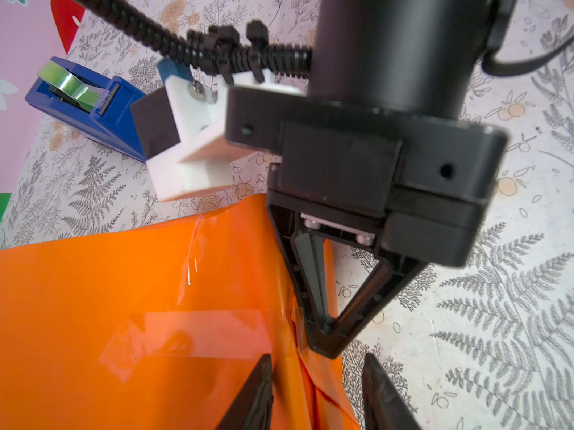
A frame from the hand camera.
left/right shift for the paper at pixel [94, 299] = 120 millimeters to the left
